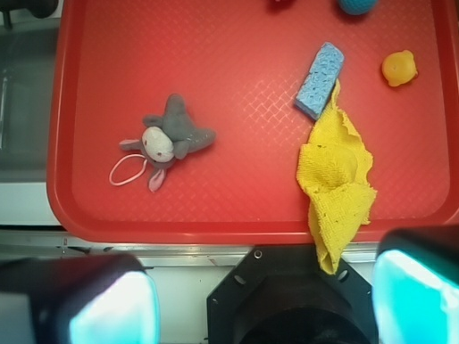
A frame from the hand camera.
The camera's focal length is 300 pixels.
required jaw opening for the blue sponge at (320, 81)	0.026 m
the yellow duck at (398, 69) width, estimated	0.032 m
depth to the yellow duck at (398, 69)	0.283 m
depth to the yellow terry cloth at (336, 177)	0.253 m
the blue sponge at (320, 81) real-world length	0.068 m
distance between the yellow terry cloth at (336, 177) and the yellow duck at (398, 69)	0.128 m
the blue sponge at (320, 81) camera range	0.272 m
